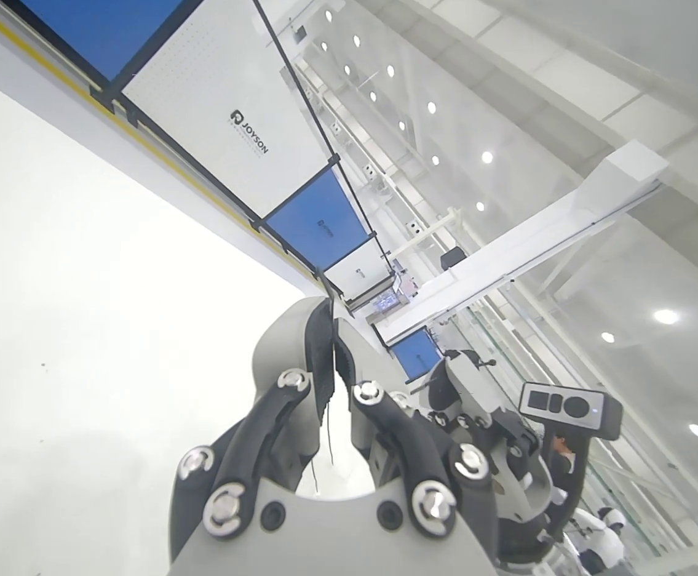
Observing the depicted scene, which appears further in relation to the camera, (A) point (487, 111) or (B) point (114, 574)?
(A) point (487, 111)

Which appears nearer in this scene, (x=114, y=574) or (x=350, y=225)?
(x=114, y=574)

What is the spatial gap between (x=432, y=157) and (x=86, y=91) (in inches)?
203.38

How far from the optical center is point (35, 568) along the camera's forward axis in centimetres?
9.9

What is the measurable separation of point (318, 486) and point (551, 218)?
389.4 cm

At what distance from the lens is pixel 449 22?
3792 mm

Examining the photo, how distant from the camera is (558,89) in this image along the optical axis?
318.6 centimetres

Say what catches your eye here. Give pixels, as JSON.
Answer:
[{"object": "thin black zip tie", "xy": [328, 423]}]

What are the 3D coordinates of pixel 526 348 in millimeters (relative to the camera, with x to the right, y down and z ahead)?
(3198, 1096, 5149)

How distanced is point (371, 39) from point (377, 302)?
4.423 metres

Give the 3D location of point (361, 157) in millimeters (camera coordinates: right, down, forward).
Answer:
(247, -2615, 6010)

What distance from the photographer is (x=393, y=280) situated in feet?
15.025

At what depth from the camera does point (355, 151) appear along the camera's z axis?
6031 millimetres

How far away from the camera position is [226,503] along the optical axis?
0.057 metres

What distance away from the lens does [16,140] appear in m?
0.236

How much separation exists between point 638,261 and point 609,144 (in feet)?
4.384

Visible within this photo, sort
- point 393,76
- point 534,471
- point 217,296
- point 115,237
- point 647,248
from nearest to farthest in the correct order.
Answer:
1. point 534,471
2. point 115,237
3. point 217,296
4. point 647,248
5. point 393,76

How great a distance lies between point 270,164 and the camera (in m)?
2.104
